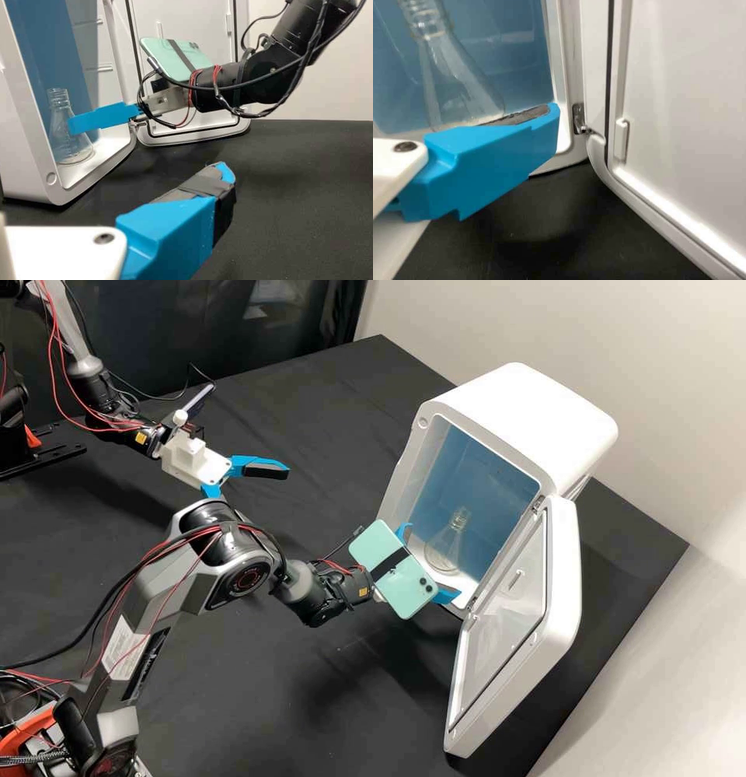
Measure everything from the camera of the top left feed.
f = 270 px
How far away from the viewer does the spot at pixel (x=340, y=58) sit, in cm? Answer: 62.8 centimetres
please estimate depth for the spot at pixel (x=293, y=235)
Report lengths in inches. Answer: 12.7 inches
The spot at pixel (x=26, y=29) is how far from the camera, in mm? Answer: 572 millimetres
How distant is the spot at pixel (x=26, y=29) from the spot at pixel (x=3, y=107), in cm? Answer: 30.2 centimetres
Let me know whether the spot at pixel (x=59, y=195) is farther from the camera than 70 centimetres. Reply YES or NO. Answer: NO
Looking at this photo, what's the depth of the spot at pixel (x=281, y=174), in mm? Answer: 452 millimetres
